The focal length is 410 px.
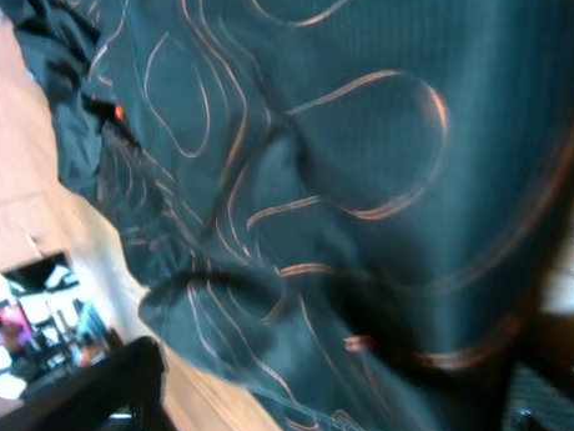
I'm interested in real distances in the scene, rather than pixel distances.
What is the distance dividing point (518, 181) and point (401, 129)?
0.026 m

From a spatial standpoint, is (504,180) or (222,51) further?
(222,51)

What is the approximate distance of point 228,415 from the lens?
279 millimetres

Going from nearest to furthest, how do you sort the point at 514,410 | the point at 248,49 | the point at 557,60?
1. the point at 557,60
2. the point at 514,410
3. the point at 248,49

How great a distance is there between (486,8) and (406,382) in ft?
0.262

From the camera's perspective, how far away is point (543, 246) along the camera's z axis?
74 mm

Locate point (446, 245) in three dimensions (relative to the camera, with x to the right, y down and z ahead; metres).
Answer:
(0.033, 0.006, 0.081)

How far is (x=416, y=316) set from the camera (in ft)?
0.303

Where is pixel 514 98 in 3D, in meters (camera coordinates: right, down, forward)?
(0.038, -0.020, 0.065)

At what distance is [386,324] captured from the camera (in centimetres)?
10.3

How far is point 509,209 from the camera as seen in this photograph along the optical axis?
7.2 centimetres

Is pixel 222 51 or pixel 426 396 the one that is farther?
pixel 222 51

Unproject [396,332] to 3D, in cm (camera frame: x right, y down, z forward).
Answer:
(2.8, 3.0, 10.0)

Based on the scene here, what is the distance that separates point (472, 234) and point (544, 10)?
0.040 m

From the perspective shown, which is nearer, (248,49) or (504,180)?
(504,180)

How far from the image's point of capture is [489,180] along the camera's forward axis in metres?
0.072

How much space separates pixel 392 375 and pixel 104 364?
6.3cm

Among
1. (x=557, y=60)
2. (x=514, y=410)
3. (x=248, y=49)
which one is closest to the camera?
(x=557, y=60)

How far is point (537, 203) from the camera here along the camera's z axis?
0.231ft

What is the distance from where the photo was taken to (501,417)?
8.7 centimetres

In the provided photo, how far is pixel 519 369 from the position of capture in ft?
0.263
